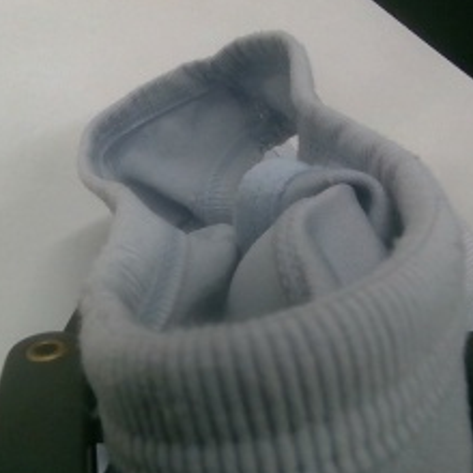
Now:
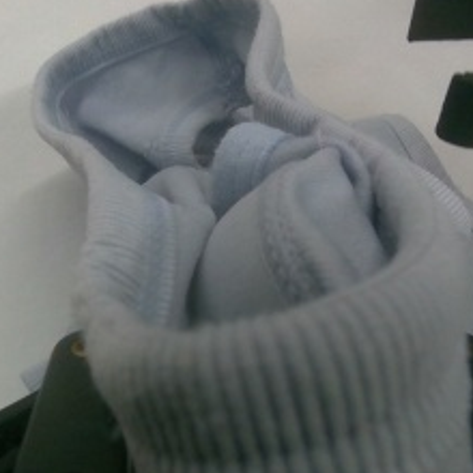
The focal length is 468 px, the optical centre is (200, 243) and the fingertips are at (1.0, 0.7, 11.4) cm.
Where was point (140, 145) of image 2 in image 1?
[186, 198]
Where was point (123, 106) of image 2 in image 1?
[164, 158]
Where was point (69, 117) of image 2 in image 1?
[112, 168]
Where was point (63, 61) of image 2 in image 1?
[105, 120]
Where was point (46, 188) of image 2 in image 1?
[87, 232]
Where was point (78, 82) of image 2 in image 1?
[120, 138]
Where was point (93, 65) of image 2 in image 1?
[133, 122]
